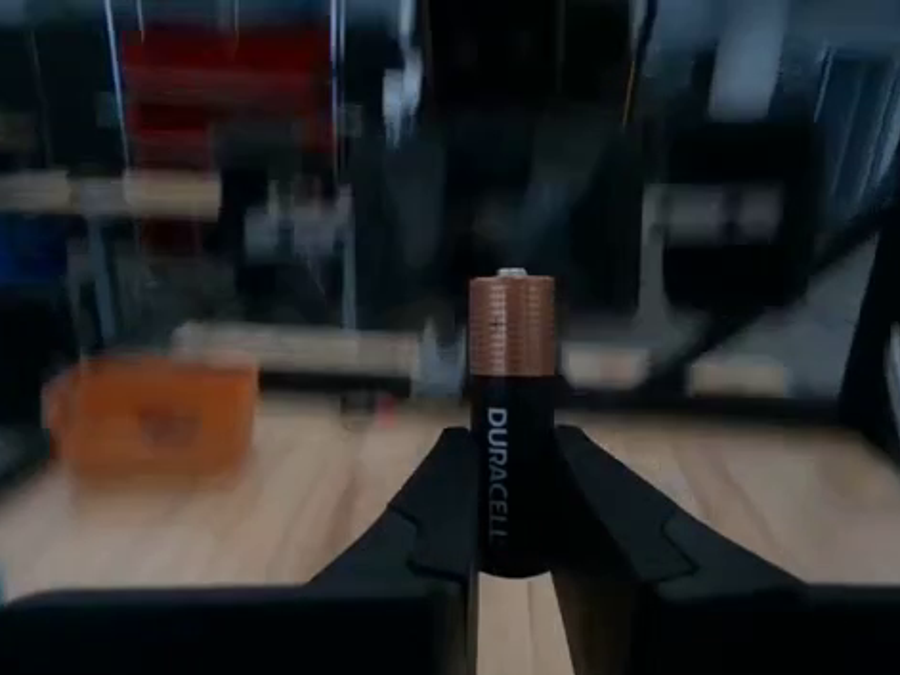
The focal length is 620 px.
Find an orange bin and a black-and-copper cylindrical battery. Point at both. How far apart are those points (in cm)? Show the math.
Orange bin: pixel (148, 413), depth ≈ 55.4 cm
Black-and-copper cylindrical battery: pixel (513, 343), depth ≈ 9.4 cm
Difference in the image plane ≈ 28.8 cm
Depth difference = 55.4 - 9.4 = 46.0 cm
Distance = √(difference in the image plane² + depth difference²) = √(28.8² + 46.0²) = 54.3 cm
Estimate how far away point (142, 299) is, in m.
3.358
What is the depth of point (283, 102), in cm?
336.1
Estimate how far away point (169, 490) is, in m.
0.476
